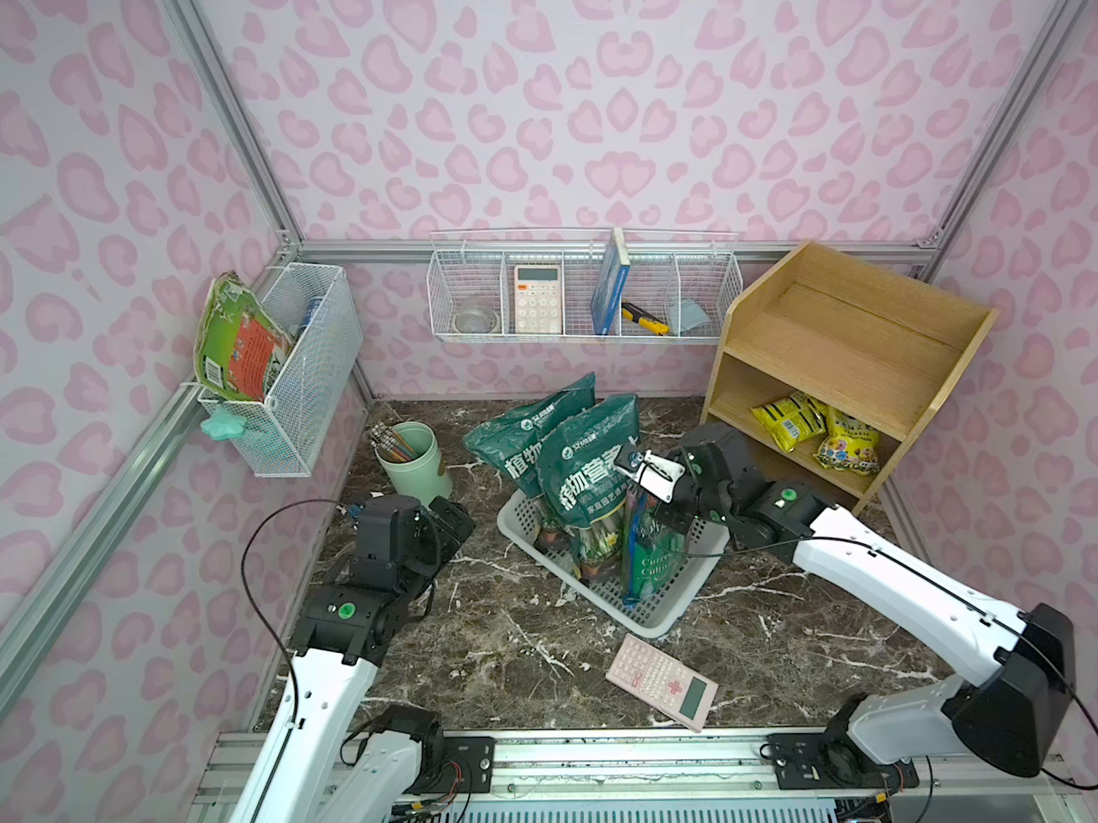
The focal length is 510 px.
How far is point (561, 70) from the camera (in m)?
0.778
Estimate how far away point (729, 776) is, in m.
0.740
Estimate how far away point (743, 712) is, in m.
0.799
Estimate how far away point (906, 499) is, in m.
1.091
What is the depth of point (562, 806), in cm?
72.1
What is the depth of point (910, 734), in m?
0.553
